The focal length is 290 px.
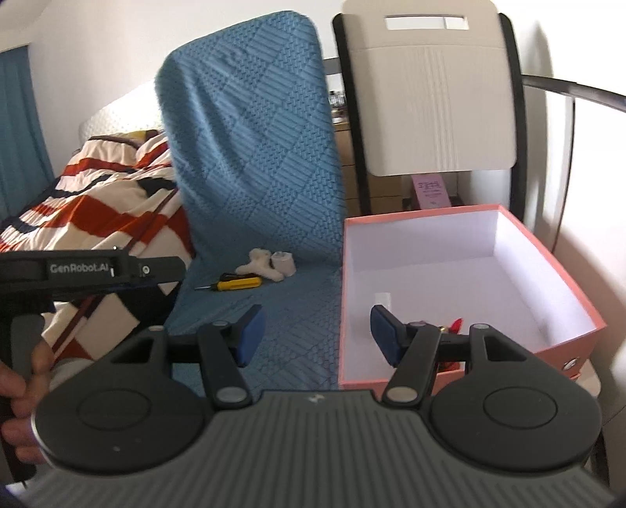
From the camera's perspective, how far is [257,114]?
460 mm

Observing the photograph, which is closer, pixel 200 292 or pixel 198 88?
pixel 198 88

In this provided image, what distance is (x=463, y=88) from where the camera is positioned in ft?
1.22

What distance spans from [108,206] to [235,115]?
14.25 inches

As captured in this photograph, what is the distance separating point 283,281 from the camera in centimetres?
58.0

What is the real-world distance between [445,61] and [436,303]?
409mm

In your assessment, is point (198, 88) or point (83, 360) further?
point (198, 88)

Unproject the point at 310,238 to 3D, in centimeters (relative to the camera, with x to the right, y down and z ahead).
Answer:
(-1.4, -0.8, 53.4)

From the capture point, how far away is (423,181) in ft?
4.25

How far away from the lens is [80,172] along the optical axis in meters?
1.10

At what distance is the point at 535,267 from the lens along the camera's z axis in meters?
0.37

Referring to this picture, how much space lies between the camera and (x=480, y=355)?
66 mm

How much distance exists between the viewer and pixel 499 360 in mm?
69

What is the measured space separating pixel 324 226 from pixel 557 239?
0.49 metres

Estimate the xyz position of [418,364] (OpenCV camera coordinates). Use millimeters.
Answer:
(26, 32, 67)

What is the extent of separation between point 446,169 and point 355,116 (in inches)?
6.89
